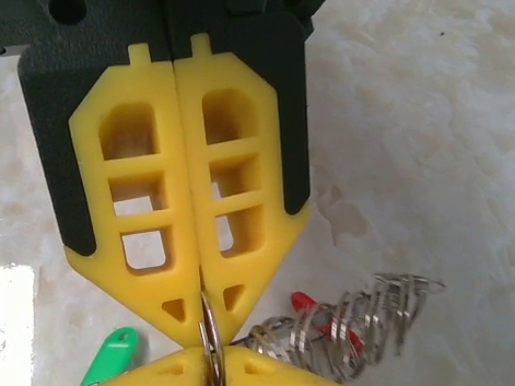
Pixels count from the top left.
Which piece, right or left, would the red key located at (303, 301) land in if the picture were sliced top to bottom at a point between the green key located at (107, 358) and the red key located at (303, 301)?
right
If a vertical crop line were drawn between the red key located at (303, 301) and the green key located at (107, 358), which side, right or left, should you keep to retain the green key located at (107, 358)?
left
